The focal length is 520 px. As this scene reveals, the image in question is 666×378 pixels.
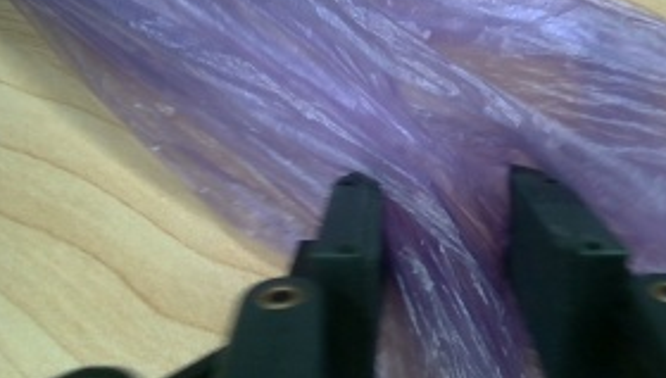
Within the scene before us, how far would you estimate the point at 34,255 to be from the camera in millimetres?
123

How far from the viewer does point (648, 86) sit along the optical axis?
0.106 meters

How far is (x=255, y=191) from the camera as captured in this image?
0.340ft

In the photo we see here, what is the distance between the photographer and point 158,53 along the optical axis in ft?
0.447

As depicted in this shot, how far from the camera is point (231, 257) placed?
11.6 centimetres

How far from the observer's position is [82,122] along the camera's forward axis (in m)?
0.141

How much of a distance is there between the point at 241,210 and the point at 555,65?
0.078 metres

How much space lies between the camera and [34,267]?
12.2 cm

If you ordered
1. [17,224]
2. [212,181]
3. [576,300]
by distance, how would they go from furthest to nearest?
[17,224] → [212,181] → [576,300]

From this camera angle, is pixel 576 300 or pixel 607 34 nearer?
pixel 576 300

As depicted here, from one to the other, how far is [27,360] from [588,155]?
12.0 cm

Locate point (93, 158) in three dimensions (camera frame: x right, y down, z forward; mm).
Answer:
(-58, -8, 134)

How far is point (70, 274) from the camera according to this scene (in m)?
0.120

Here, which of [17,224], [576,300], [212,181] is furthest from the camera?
[17,224]

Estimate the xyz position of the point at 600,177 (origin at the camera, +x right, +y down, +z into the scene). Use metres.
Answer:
(0.052, -0.002, 0.095)

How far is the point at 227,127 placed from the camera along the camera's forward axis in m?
0.118

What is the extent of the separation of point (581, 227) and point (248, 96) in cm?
8.2

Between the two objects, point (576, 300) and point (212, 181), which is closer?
point (576, 300)

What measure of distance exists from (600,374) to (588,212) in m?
0.023

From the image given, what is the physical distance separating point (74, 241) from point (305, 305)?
0.258 ft

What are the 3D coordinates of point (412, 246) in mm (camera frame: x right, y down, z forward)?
(14, 10, 91)

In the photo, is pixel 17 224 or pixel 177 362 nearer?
pixel 177 362

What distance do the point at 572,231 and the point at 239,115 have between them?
0.255 ft
